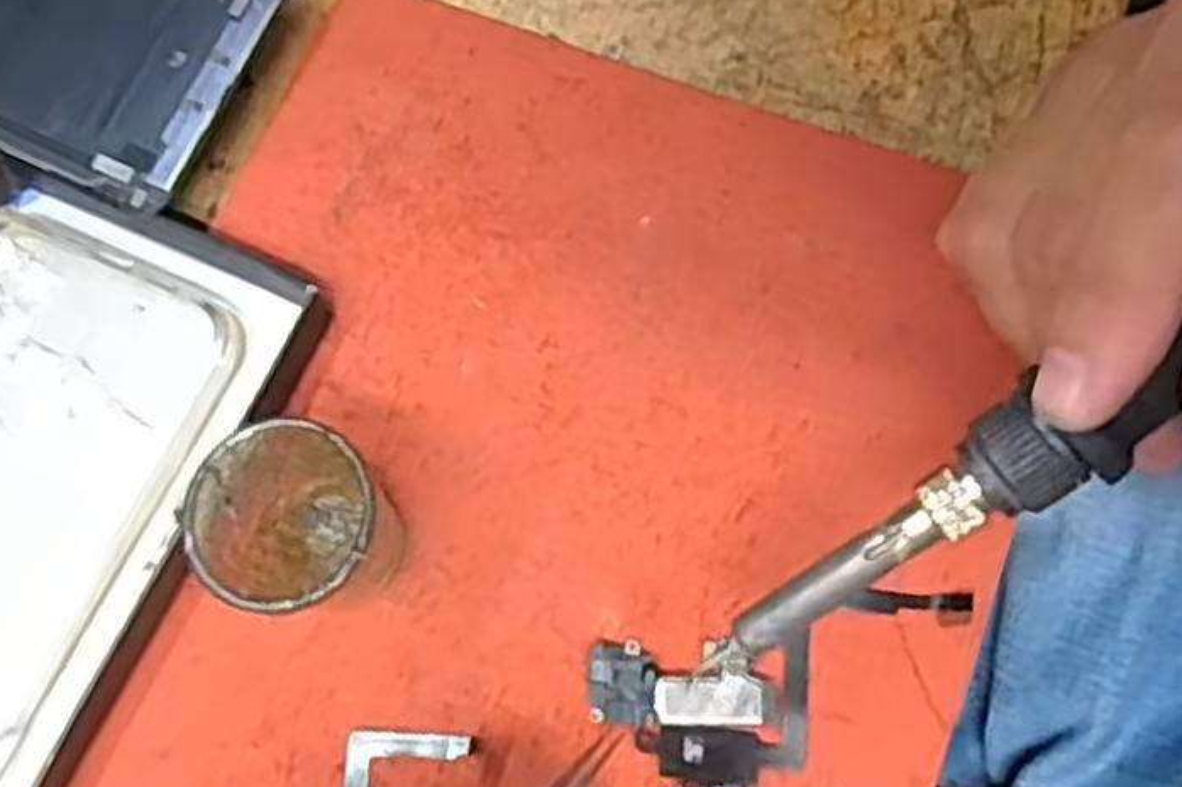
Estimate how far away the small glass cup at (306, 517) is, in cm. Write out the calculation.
Edge pixels: (179, 521), (402, 521)
Actual size ≈ 4.7 cm
Size in pixels = 402 - 179 = 223 px
Focal length ≈ 1160 px
Distance = focal length * actual size / size in pixels = 1160 * 4.7 / 223 = 24.4 cm
